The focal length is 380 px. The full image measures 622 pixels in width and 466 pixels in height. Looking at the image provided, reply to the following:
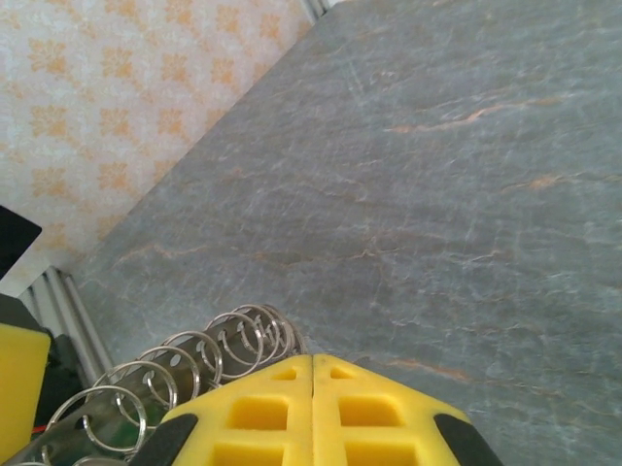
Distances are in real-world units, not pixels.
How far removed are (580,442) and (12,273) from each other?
0.752 m

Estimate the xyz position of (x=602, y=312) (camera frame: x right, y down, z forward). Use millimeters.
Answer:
(174, 50, 228)

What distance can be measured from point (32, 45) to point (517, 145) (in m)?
0.649

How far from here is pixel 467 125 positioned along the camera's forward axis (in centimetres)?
37.7

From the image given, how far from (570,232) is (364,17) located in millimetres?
543

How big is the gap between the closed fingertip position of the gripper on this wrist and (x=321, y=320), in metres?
0.230

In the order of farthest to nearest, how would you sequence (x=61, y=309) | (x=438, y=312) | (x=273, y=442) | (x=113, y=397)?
(x=61, y=309), (x=438, y=312), (x=113, y=397), (x=273, y=442)

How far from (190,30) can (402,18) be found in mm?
370

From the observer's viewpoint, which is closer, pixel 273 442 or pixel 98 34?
pixel 273 442

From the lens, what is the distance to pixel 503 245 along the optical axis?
0.284m

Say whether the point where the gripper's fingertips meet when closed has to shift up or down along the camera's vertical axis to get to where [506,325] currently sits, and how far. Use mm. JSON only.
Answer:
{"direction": "down", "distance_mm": 28}

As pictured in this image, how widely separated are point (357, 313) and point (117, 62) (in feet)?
1.906

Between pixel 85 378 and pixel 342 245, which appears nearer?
pixel 342 245

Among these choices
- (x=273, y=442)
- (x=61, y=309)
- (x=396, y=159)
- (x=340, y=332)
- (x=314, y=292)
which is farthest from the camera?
(x=61, y=309)

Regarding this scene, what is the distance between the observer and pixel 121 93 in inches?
24.91

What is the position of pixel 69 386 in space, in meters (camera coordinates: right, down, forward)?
(-0.258, 0.165, 0.395)

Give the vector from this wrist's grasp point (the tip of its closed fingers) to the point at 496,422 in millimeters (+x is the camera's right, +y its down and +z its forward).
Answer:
(105, 78, 126)

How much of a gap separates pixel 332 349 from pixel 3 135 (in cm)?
58.1

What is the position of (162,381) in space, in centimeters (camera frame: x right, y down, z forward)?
(-4.4, 4.3, 10.8)

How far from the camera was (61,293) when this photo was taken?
548mm

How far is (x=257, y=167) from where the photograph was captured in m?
0.519

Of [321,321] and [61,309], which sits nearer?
[321,321]

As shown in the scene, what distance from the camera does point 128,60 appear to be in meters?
0.625

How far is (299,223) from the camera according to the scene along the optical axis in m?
0.407

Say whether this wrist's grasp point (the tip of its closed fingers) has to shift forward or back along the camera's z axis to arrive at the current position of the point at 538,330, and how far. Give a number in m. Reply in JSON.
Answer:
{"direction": "forward", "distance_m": 0.145}

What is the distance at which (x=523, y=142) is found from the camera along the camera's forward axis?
33.2cm

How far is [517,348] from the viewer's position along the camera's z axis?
0.779 feet
